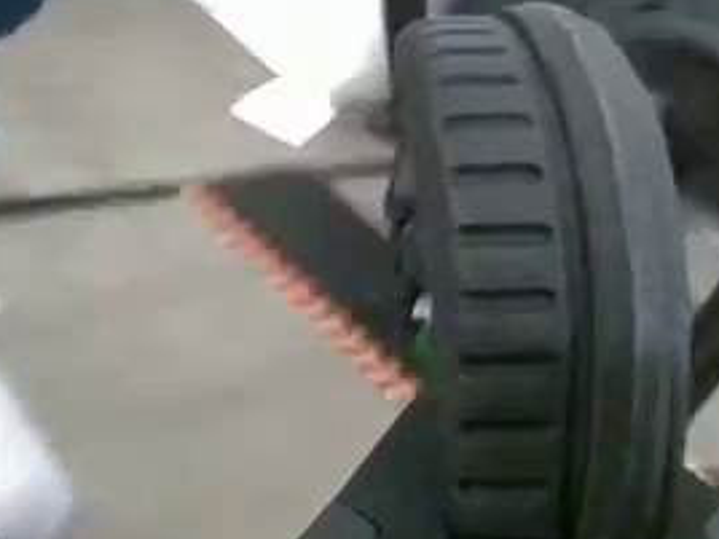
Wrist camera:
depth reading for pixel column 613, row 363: 0.07 m.
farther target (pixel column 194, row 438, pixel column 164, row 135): Pixel column 164, row 135.
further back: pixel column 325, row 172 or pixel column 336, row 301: Pixel column 325, row 172.
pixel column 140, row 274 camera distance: 2.05 m.
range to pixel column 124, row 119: 2.56 m.
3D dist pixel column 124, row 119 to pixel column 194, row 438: 1.18 m.
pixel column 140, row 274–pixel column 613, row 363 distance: 2.04 m.
